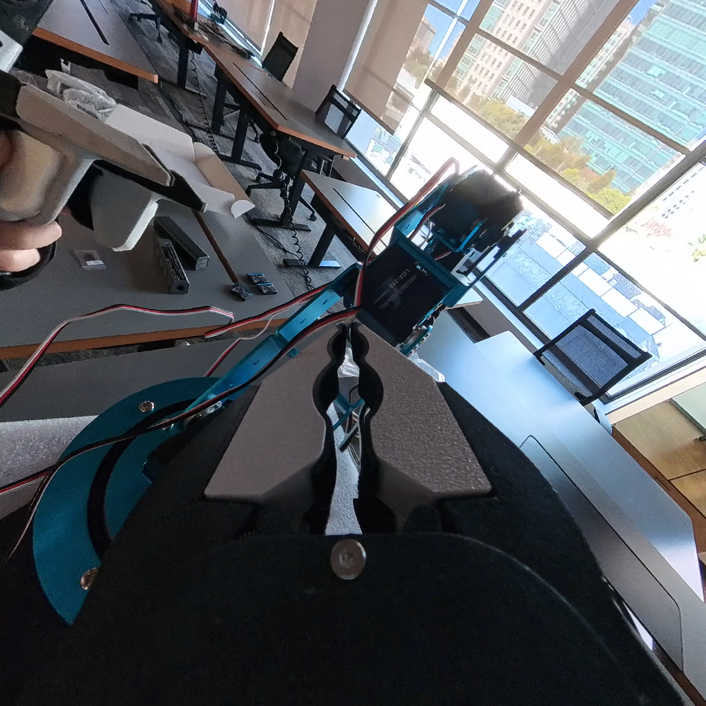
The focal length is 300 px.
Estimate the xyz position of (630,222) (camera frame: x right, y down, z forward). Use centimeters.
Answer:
(233.4, -109.8, 248.9)

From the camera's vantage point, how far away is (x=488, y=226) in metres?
0.174

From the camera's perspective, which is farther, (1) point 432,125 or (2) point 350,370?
(1) point 432,125

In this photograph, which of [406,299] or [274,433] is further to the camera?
[406,299]

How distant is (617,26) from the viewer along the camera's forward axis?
7.624 ft

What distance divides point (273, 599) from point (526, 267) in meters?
3.678

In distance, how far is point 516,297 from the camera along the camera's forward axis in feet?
10.573

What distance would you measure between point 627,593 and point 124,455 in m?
0.537

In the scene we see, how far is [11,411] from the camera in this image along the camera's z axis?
188mm

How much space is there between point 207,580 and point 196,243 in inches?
40.91

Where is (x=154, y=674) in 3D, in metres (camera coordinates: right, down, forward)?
(-0.026, 0.042, 0.039)

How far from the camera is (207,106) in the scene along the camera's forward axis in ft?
11.655

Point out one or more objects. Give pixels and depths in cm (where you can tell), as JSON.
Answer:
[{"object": "open white box", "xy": [191, 164], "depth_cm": 108.6}, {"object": "servo wires", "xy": [153, 311]}]

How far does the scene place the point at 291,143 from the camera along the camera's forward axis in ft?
6.855

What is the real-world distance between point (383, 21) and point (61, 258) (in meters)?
4.728

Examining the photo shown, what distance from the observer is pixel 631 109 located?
7.773 feet

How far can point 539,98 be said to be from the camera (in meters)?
2.743

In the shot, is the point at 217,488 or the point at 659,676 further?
the point at 217,488
